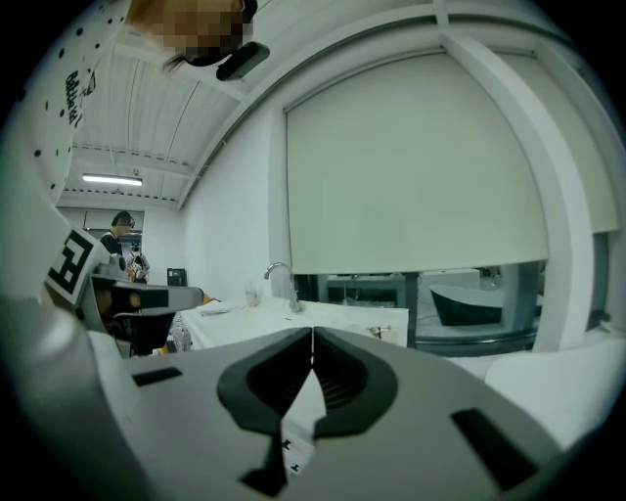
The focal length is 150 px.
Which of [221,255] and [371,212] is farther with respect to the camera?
[221,255]

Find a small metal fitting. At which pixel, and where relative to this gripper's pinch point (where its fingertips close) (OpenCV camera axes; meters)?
[379,333], offset (0.209, 0.200, 0.299)

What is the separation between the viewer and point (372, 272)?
77.0 cm

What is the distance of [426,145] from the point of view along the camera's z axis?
599mm

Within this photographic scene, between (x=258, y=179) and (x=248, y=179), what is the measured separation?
0.469ft

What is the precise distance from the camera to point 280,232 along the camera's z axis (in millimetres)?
1003

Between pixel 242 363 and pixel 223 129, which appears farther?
pixel 223 129

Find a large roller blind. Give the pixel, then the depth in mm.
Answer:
(412,165), 651 mm

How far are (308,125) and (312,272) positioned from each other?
116.6cm

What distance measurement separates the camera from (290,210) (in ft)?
3.467

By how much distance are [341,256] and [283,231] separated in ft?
1.492

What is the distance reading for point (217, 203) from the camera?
4.491 ft

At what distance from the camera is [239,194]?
115.9 centimetres

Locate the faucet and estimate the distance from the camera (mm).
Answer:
(294, 304), 690 mm

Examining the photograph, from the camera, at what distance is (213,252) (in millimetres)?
1361

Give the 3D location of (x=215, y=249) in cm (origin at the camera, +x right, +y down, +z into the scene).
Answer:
(-100.1, -3.2, 133.6)

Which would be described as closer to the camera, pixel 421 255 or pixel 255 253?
pixel 421 255

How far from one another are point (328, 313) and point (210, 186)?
1.942m

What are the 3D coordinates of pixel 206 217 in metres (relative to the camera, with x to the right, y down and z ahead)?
(-1.271, -0.408, 1.499)

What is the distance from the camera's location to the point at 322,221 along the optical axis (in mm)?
925
